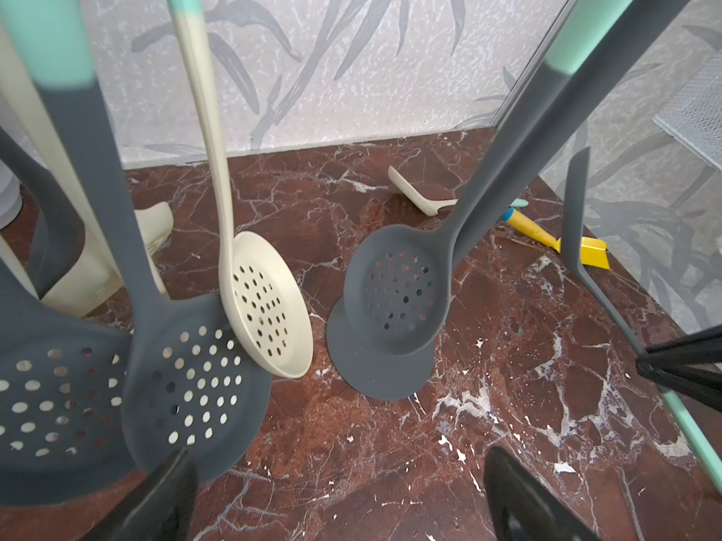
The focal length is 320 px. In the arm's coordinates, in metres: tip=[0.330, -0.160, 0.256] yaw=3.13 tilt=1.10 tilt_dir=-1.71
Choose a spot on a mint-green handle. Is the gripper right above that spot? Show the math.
Mint-green handle: pixel (59, 62)
Where the gripper would land: (272, 506)
Gap right in the image ~ -0.079 m
Gap up in the image ~ 0.062 m
Image right, in the arm's axes = (cos(yaw), sin(yaw)) = (cos(3.13), sin(3.13)) = (-1.000, 0.012)
Image up, in the arm's axes = (-sin(yaw), cos(yaw)) = (-0.012, -1.000)
Move = gap right * image right + gap up * image up = -0.079 * (-1.000, 0.012) + 0.062 * (-0.012, -1.000) = (0.078, -0.063) m
Goal = tip + move = (0.330, -0.160) + (0.078, -0.063) = (0.408, -0.223) m
Length of the move = sqrt(0.078**2 + (-0.063)**2) = 0.100 m
Lined up (within 0.02 m)? 0.100 >= 0.02, so no
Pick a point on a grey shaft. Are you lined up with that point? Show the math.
Grey shaft: pixel (644, 20)
Where the gripper would land: (272, 506)
Gap right in the image ~ 0.110 m
Gap up in the image ~ 0.152 m
Image right, in the arm's axes = (cos(yaw), sin(yaw)) = (cos(3.13), sin(3.13)) = (-1.000, 0.012)
Image up, in the arm's axes = (-sin(yaw), cos(yaw)) = (-0.012, -1.000)
Move = gap right * image right + gap up * image up = 0.110 * (-1.000, 0.012) + 0.152 * (-0.012, -1.000) = (-0.112, -0.151) m
Goal = tip + move = (0.330, -0.160) + (-0.112, -0.151) = (0.218, -0.311) m
Length of the move = sqrt((-0.112)**2 + (-0.151)**2) = 0.188 m
Lined up (within 0.02 m)? 0.188 >= 0.02, so no
